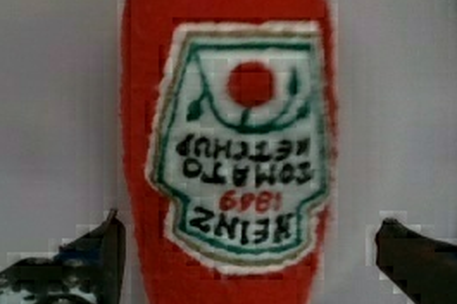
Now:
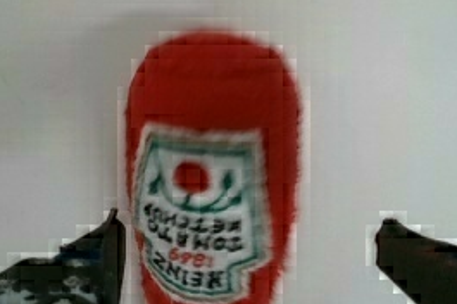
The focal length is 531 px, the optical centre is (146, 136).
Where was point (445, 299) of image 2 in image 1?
on the gripper
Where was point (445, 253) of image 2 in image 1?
on the gripper
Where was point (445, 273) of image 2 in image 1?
on the gripper
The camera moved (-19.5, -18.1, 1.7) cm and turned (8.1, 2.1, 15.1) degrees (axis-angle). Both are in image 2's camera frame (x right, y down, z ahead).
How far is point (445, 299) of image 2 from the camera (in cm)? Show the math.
In image 1: it moves with the camera, so can't triangulate
Depth by eye ≈ 13.5 cm
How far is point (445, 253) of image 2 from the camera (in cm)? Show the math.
In image 1: it moves with the camera, so can't triangulate
Depth by eye ≈ 13.8 cm
